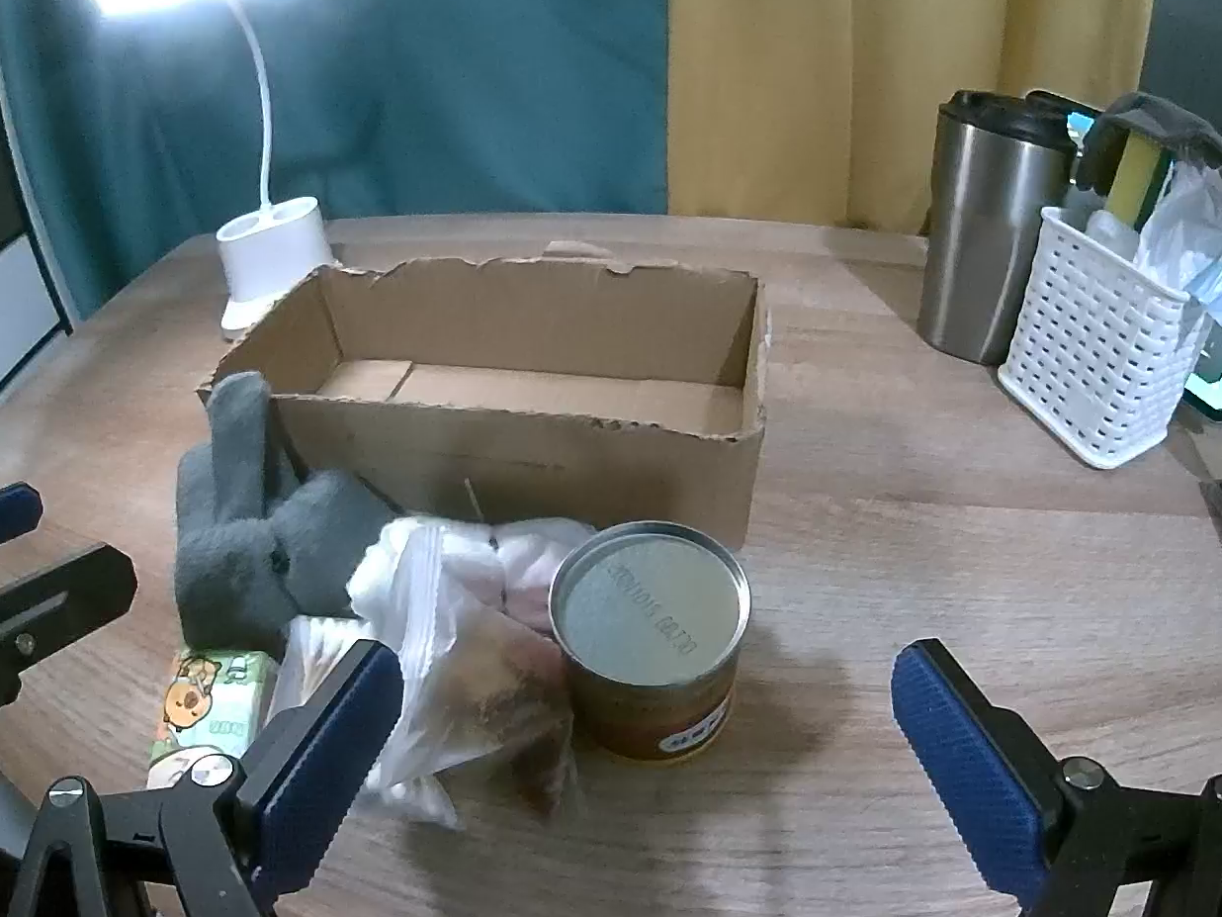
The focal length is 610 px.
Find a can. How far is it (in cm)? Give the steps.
Location: (652, 602)
Opposite edges: (551, 620), (736, 657)
Size in pixels = √((736 - 551)² + (657 - 620)²) = 189 px
True size ≈ 5.0 cm
Distance = focal length · true size / size in pixels = 610 · 5.0 / 189 = 16.1 cm
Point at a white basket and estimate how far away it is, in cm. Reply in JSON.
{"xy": [1101, 356], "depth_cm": 24.5}
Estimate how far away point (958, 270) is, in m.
0.317
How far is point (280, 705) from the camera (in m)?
0.172
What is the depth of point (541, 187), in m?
0.522
